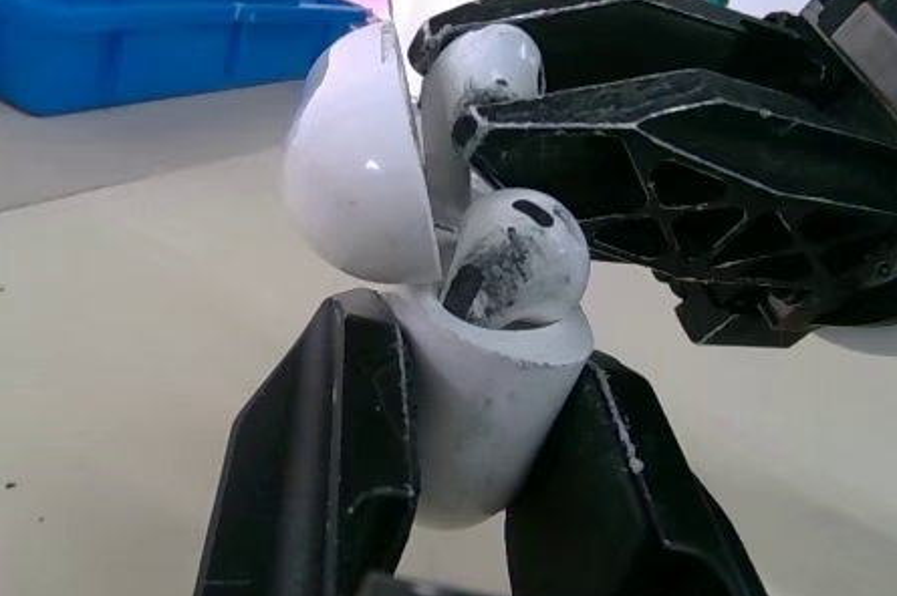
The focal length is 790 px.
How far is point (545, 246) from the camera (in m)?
0.074
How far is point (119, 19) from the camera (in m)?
0.403
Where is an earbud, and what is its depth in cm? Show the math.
Pixel: (521, 262)
Edge pixels: (457, 243), (586, 281)
Span in the image = sqrt((586 - 457)**2 + (281 - 243)**2) = 134 px
Physical span ~ 1.3 cm
Distance from the camera = focal length * physical span / span in the image = 790 * 1.3 / 134 = 7.7 cm
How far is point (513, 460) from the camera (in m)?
0.076
